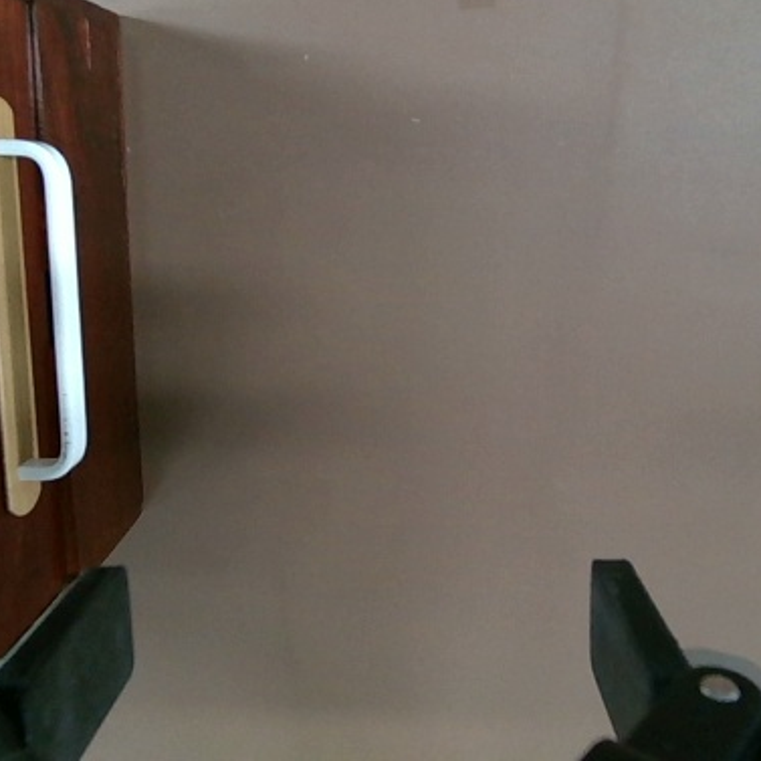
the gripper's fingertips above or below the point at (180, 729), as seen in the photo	Above.
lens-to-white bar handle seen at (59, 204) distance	0.37 m.
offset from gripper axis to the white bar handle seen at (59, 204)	Left: 0.15 m, up: 0.06 m.
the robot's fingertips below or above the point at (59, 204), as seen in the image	Below.
